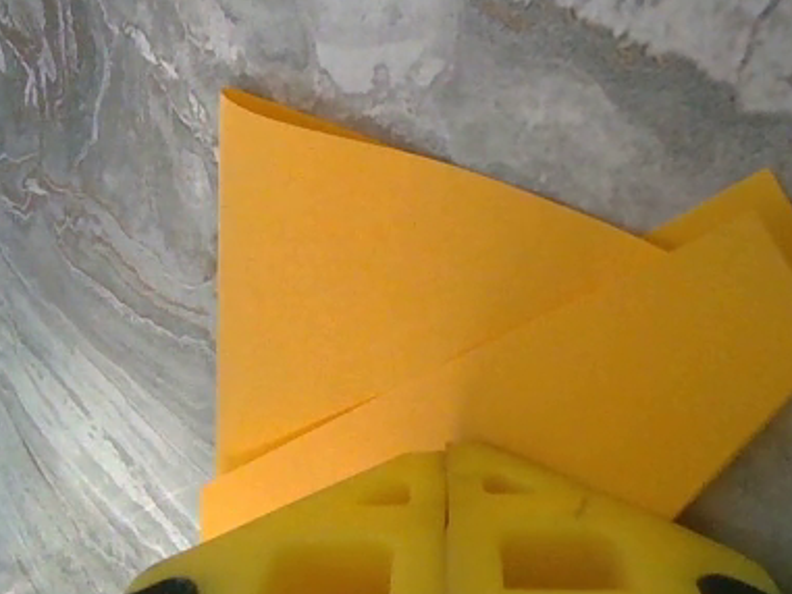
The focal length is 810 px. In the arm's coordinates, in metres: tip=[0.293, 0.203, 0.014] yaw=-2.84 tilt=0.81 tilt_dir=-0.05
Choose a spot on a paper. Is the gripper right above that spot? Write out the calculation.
Paper: pixel (460, 308)
Where the gripper would land: (464, 479)
Offset right in the picture ≈ 0.002 m
Offset up in the picture ≈ 0.022 m
Picture right, in the arm's axes = (cos(yaw), sin(yaw)) = (cos(-2.84), sin(-2.84)) = (-0.955, -0.297)
Picture up, in the arm's axes = (-sin(yaw), cos(yaw)) = (0.297, -0.955)
Move = offset right × picture right + offset up × picture up = 0.002 × (-0.955, -0.297) + 0.022 × (0.297, -0.955) = (0.005, -0.022) m
Target = tip + move = (0.293, 0.203) + (0.005, -0.022) = (0.298, 0.181) m
Distance to move = √(0.005² + (-0.022)²) = 0.023 m
Lined up (within 0.02 m)? 0.023 ≥ 0.02, so no
